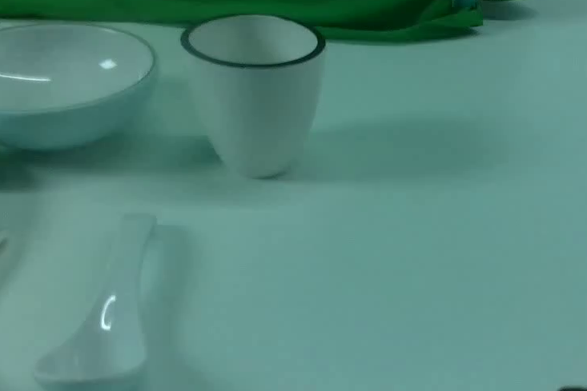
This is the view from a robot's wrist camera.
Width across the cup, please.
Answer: About 2.8 inches
